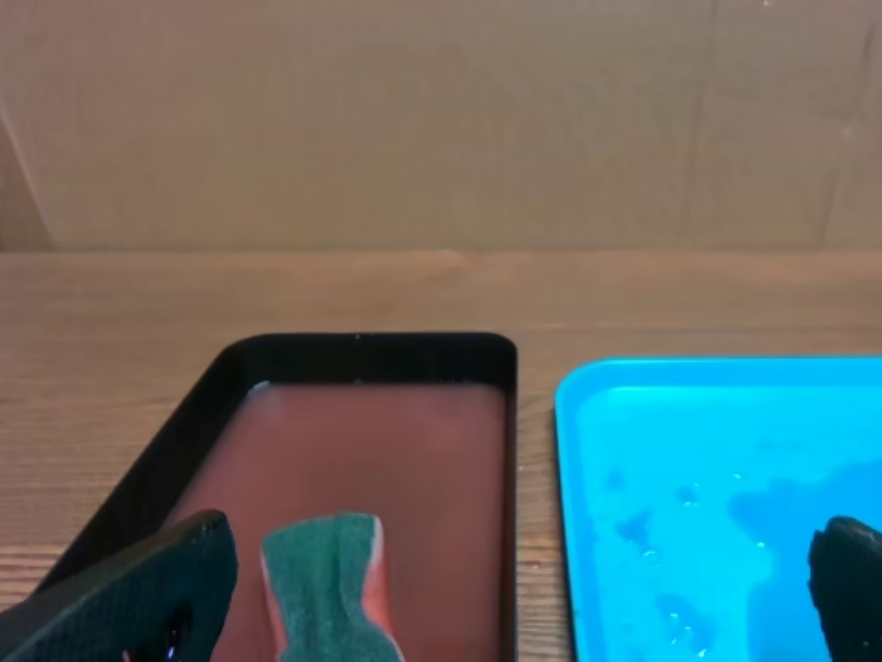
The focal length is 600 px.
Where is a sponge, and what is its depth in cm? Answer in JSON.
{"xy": [326, 578], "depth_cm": 24.9}
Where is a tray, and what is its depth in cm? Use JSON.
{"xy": [721, 451], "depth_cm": 35.0}
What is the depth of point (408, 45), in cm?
53.1
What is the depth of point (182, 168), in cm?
58.4
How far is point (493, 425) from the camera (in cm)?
36.8
